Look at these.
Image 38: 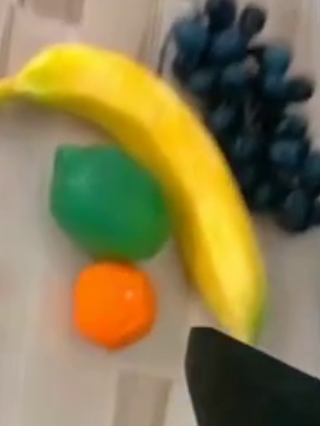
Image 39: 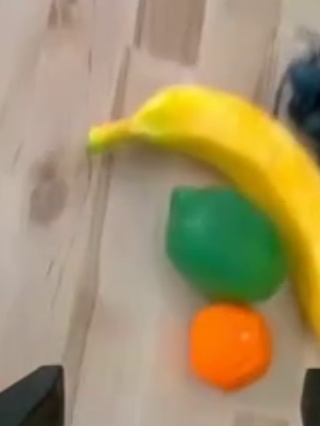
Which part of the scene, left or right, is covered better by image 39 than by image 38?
left
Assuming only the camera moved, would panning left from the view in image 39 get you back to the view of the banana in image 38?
no
